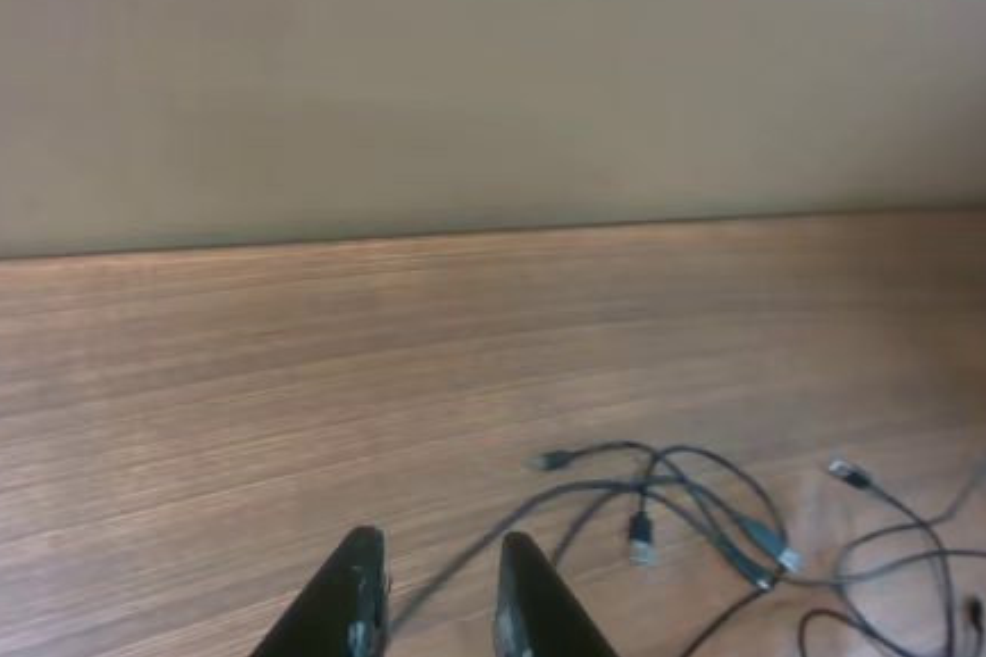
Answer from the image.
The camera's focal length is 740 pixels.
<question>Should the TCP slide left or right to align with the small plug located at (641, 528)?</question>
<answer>right</answer>
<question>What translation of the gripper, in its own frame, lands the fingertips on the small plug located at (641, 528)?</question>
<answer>right 13.0 cm, down 28.0 cm and forward 30.7 cm</answer>
